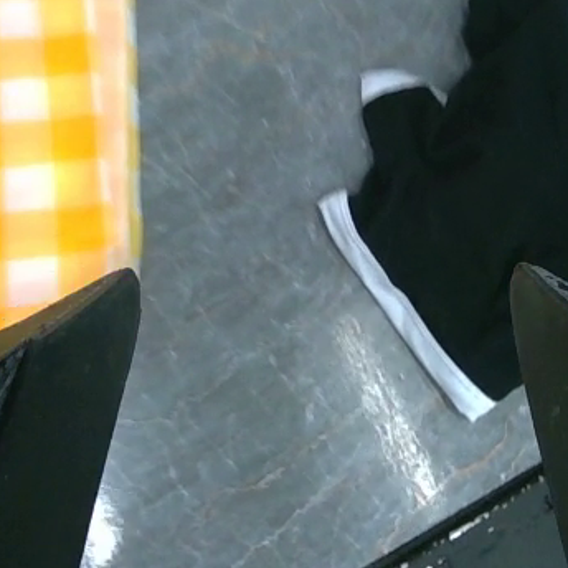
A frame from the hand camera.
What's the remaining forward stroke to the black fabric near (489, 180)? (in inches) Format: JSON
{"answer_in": 6.5}
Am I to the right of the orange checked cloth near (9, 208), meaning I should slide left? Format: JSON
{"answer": true}
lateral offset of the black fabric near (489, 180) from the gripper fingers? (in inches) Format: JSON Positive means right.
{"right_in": 3.6}
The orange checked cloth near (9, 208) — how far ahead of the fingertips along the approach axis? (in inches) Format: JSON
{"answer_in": 5.4}
